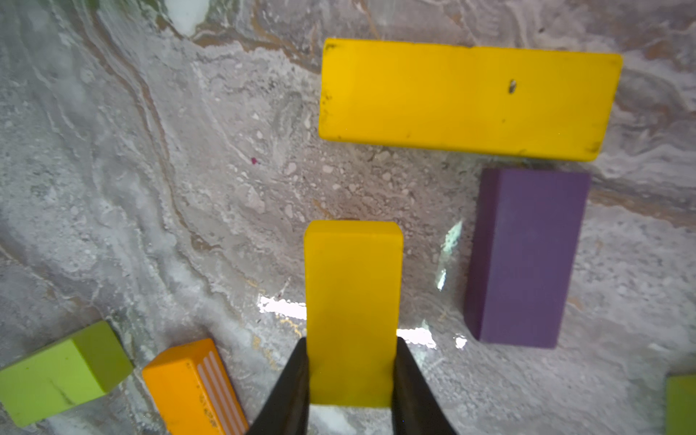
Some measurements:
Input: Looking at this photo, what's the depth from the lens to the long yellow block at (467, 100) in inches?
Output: 3.1 inches
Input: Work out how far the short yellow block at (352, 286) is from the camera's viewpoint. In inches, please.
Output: 3.0 inches
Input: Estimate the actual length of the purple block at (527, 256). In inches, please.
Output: 2.3 inches
